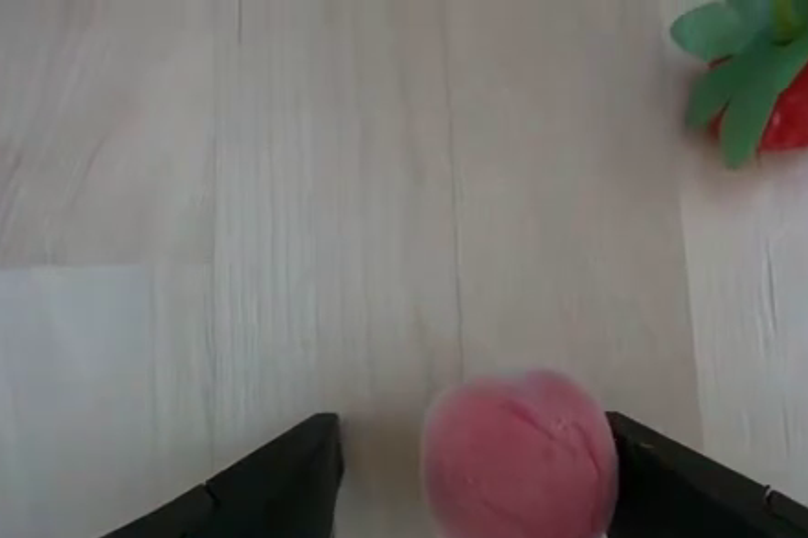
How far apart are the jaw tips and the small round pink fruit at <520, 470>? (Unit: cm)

Approximately 2.3 cm.

